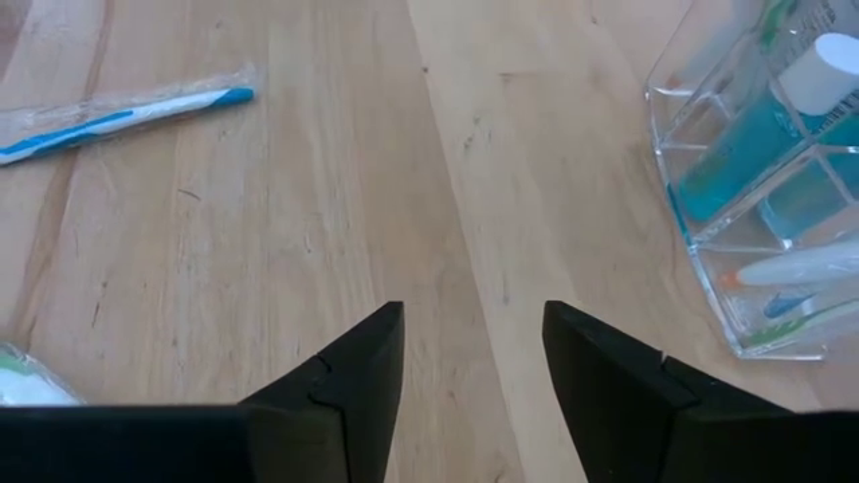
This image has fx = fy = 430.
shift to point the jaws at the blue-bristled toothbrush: 20 cm to the left / 3 cm up.
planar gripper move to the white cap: 13 cm to the right / 6 cm up.
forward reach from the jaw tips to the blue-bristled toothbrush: 12 cm.
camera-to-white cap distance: 16 cm.
